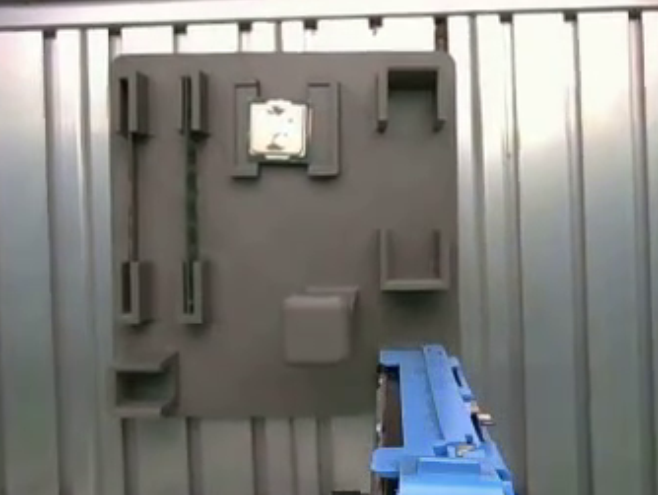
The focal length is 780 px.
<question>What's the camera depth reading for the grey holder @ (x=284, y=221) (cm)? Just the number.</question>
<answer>46.5</answer>
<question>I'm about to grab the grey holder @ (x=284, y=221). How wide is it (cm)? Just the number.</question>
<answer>20.1</answer>
